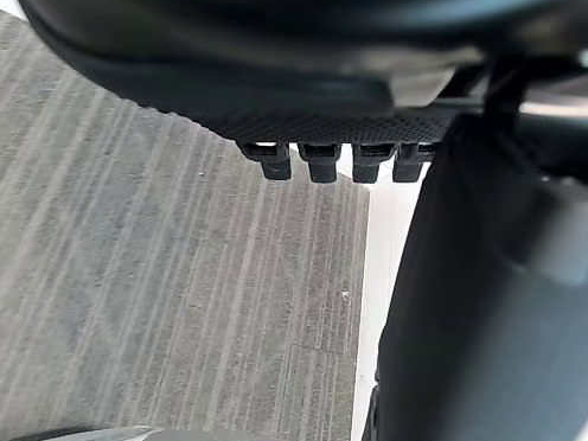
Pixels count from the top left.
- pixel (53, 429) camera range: 48.6 cm
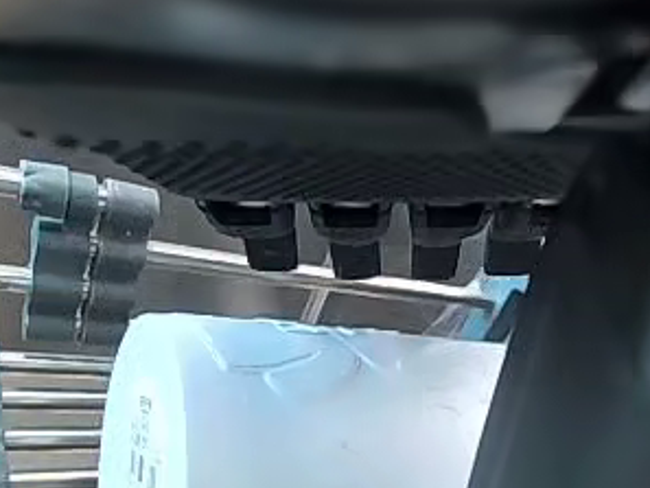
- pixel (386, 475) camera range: 10.7 cm
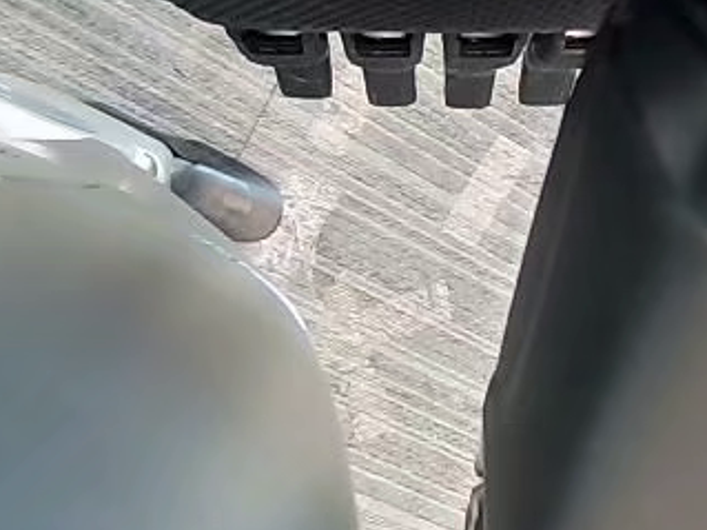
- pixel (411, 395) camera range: 66.8 cm
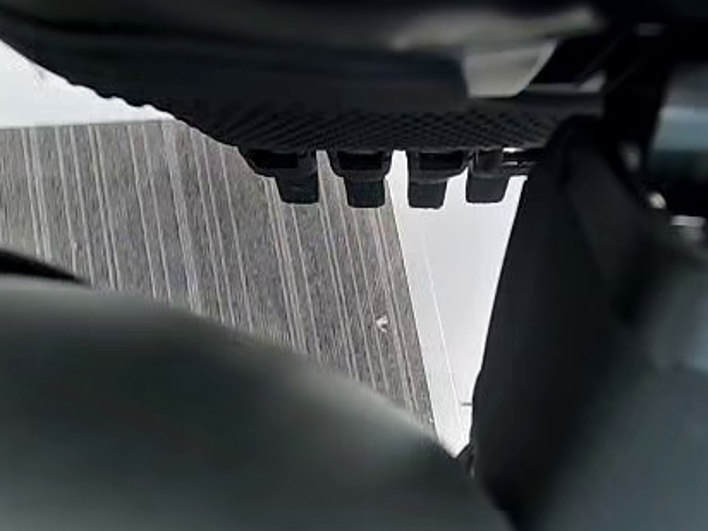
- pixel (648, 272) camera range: 4.0 cm
